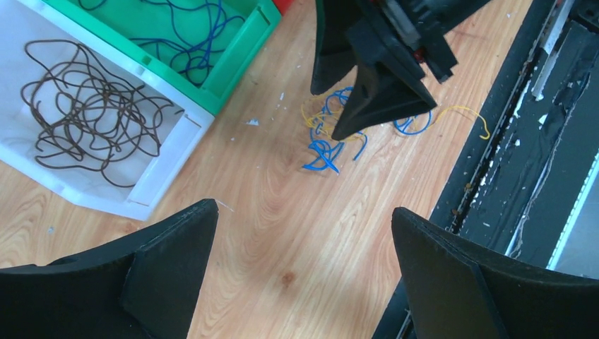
How much more forward travel do the fingers need to be level with the white bin at [32, 21]?
1: 6.8 in
2: 10.5 in
Answer:
1
How far to the side of the end effector does the white bin at [32, 21] lie?
1: right by 9.1 in
2: left by 9.1 in
Answer:
2
